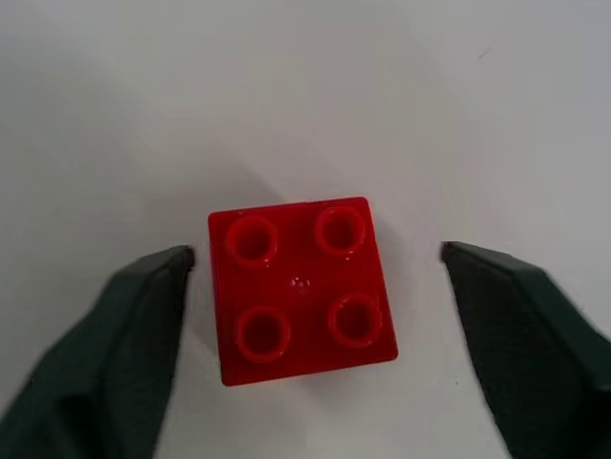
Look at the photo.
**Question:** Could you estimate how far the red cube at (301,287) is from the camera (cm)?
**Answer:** 8.8 centimetres

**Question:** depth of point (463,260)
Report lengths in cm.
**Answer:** 9.0 centimetres

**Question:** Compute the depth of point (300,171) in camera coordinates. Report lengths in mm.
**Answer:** 124 millimetres

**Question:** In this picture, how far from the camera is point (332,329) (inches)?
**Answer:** 3.3 inches

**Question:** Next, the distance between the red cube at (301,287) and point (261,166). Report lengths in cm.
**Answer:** 4.8 centimetres

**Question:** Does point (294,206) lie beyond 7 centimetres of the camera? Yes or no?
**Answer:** yes

